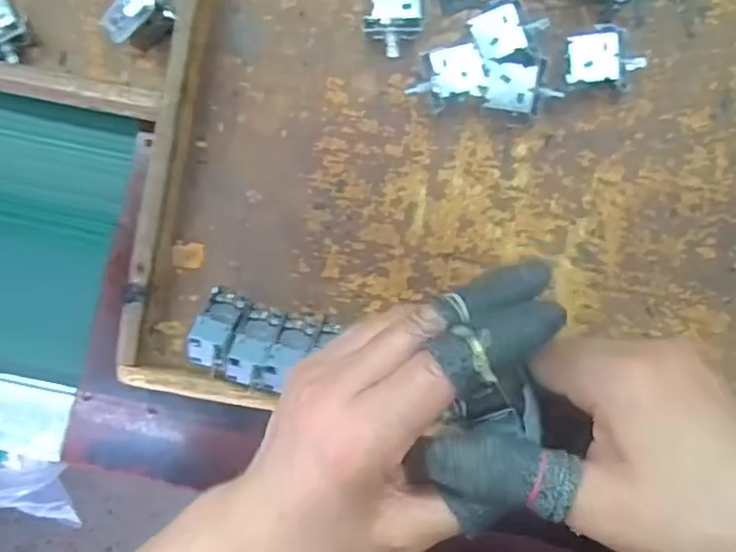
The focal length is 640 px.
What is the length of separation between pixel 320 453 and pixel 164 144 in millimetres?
273

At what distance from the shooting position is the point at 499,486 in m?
0.229

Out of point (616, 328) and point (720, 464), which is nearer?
point (720, 464)

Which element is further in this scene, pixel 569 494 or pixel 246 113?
pixel 246 113

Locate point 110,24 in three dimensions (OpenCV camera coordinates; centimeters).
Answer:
(-17.5, -17.0, 45.6)

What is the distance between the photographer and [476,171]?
1.471ft

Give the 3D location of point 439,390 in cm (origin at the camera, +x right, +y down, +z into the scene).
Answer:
(2.5, 4.0, 22.4)

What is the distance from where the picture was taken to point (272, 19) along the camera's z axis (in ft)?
1.478

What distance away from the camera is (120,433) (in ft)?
1.518

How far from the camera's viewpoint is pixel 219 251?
0.450 m

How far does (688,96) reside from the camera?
17.18 inches

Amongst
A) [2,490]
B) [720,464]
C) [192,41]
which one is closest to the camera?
[720,464]

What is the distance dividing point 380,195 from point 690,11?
0.781 feet

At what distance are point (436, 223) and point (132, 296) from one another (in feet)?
0.684

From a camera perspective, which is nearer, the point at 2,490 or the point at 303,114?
the point at 303,114

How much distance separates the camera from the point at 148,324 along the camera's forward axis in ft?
1.461

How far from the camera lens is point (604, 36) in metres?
0.421

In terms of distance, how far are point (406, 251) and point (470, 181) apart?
6.5cm

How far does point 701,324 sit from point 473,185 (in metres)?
0.183

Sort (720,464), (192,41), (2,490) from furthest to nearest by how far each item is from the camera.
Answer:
(2,490), (192,41), (720,464)

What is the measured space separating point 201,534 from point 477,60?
32.7 centimetres

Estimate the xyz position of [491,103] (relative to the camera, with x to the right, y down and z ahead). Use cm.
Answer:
(8.1, -11.2, 42.8)

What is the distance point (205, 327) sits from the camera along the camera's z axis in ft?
1.317
